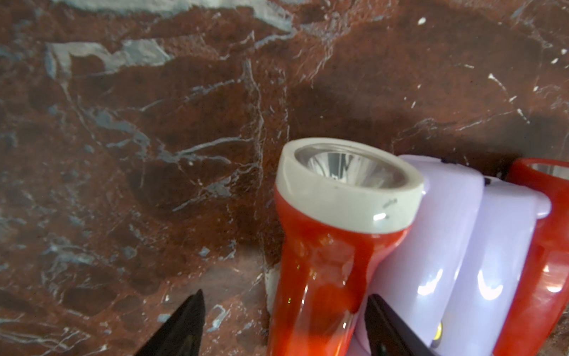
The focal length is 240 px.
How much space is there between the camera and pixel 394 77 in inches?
4.07

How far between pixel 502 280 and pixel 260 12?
0.487 ft

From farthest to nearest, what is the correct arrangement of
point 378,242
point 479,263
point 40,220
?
point 479,263 > point 40,220 > point 378,242

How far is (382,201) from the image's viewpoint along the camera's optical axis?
6.3 cm

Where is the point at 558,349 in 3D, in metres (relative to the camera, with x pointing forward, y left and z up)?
(0.231, -0.263, -0.153)

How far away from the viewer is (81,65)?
0.251 feet

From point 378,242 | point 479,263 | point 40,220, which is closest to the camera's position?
point 378,242

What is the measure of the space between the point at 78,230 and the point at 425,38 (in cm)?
16.0

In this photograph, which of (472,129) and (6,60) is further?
(472,129)

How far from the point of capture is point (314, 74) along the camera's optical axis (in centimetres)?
9.5

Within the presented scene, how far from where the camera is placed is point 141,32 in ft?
0.25

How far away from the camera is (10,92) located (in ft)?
0.24

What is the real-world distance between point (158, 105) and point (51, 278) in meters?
0.08

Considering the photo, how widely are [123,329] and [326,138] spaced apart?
0.408ft

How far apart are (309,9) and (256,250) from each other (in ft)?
0.32

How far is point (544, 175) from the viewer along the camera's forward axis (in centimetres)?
11.5

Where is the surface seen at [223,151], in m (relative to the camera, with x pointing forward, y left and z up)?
(0.096, 0.025, 0.010)

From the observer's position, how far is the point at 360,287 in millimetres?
86

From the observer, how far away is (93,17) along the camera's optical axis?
0.07m

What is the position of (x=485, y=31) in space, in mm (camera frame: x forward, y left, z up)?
(106, -91, 62)

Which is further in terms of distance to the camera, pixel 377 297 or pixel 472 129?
pixel 472 129

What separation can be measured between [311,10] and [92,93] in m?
0.08
